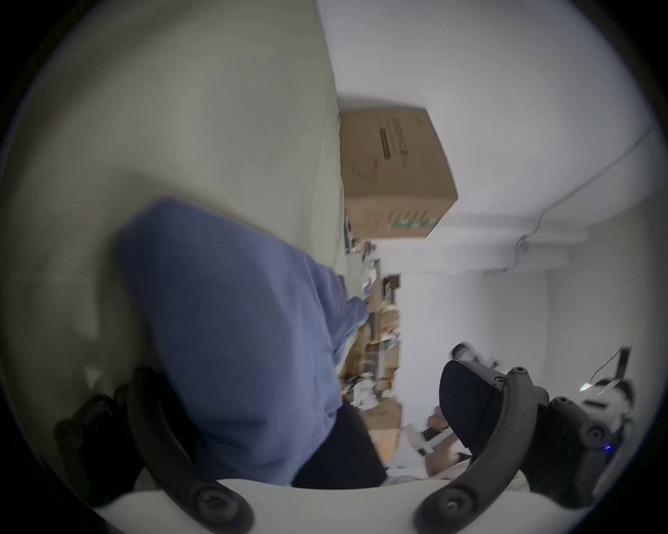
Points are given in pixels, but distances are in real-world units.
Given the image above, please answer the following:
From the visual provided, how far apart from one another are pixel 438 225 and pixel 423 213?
5.340 feet

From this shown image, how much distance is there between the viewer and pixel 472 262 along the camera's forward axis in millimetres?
2868

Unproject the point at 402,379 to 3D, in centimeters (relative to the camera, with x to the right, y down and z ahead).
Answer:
(117.7, 193.3, 295.1)

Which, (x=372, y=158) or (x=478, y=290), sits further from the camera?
(x=478, y=290)

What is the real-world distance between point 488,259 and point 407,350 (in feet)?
7.128

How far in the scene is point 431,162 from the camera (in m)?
0.723

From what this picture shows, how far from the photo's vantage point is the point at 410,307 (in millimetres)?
3138

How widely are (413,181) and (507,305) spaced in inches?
149.84

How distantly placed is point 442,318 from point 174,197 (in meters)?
3.637

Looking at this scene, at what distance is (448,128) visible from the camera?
2.918 ft

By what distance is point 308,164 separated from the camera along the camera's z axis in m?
0.258

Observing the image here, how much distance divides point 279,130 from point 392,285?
121.61 inches

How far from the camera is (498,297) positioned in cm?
286.5

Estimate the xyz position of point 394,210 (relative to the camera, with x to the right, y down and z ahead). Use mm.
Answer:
(267, -253, 827)

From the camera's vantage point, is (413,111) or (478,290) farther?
(478,290)

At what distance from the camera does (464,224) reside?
6.915 ft

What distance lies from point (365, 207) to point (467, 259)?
117.73 inches

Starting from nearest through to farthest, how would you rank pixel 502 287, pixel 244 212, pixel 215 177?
pixel 215 177 < pixel 244 212 < pixel 502 287

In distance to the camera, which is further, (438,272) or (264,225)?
(438,272)

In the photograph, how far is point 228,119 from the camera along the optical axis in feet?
0.274

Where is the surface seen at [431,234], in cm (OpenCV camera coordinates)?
(130.5, -45.1, 241.9)

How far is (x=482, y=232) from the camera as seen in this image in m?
2.176

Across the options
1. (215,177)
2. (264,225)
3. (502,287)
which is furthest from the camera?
(502,287)
